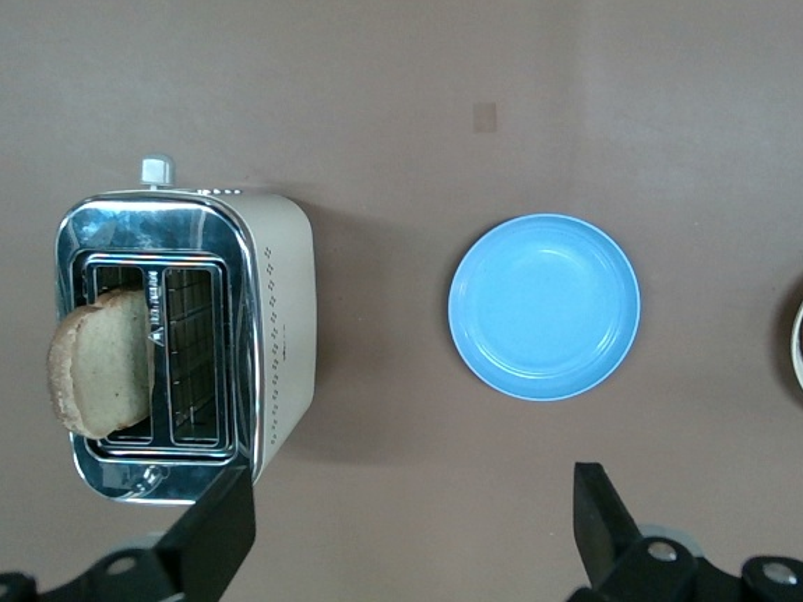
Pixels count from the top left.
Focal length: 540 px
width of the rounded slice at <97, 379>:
2.9 inches
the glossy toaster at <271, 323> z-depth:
17.1 inches
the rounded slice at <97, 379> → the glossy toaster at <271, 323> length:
4.9 inches
